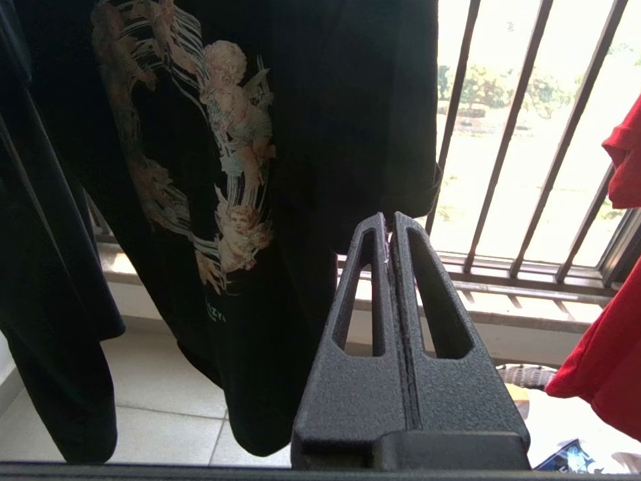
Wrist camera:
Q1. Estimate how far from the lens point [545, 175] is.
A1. Around 1.068 metres

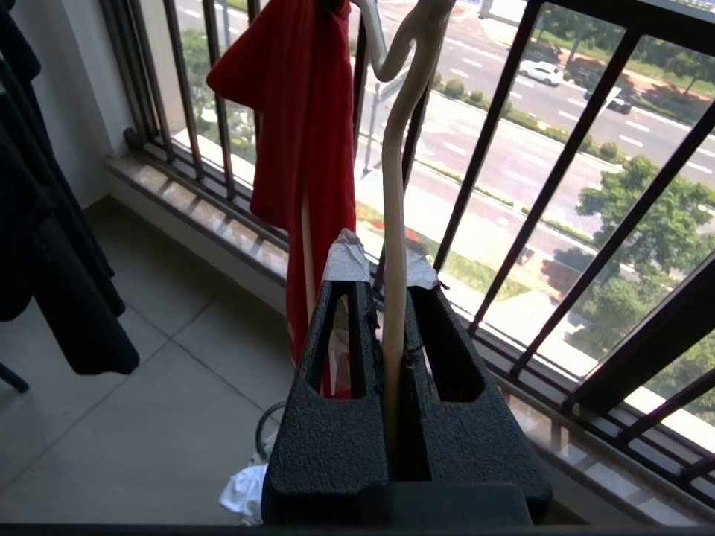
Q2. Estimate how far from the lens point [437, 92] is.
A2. Around 0.887 metres

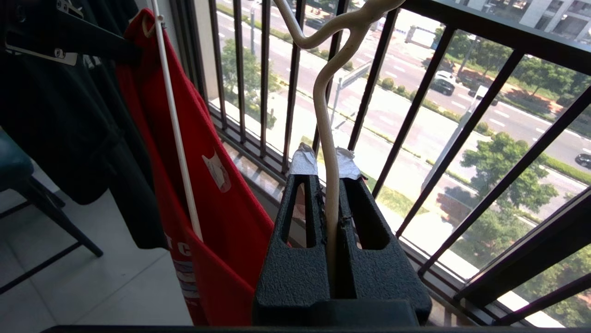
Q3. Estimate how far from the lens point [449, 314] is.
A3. Around 1.001 metres

